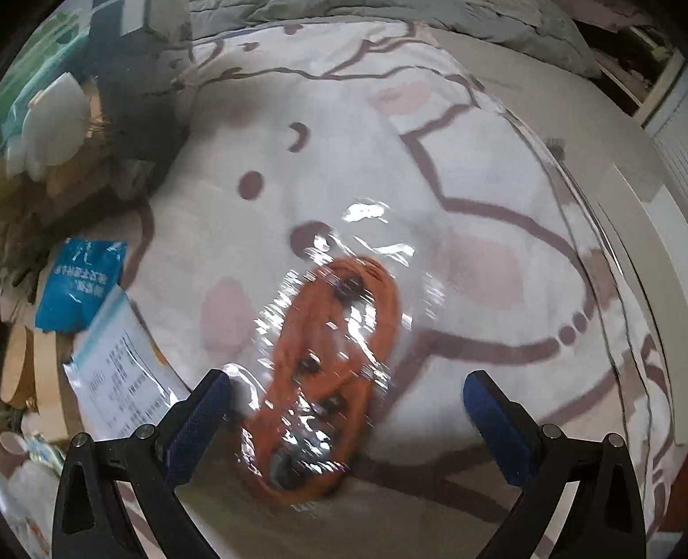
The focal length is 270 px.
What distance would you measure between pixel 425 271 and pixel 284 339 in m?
0.07

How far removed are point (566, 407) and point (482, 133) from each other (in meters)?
0.17

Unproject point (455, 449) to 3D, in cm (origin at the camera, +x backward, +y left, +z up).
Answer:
(-8.7, -4.5, -6.8)

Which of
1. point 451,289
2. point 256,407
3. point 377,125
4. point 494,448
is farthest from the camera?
point 377,125

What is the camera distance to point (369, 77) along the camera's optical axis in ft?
0.63

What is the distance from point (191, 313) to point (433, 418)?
0.366ft

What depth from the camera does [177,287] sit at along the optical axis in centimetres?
11.2

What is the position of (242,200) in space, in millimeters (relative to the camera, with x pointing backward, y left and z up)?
(-133, 53, 42)

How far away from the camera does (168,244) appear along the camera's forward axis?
122 millimetres

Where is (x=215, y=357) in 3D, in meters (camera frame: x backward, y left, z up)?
(-0.100, 0.053, -0.032)

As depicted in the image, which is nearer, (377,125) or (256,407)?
(256,407)

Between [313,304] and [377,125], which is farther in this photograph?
[377,125]

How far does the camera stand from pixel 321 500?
79 mm

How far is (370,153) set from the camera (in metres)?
0.15

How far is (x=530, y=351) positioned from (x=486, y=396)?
43mm

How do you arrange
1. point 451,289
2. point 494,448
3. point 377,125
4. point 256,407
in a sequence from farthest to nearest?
point 377,125 → point 451,289 → point 256,407 → point 494,448

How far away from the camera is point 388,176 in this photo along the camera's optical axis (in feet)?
0.47

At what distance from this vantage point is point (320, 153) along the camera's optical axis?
14.8 centimetres

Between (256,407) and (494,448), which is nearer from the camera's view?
(494,448)

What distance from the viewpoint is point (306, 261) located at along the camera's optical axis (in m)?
0.12

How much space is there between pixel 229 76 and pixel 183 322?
0.24 metres

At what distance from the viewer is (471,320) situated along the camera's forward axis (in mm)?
110

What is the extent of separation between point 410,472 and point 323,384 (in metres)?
0.05
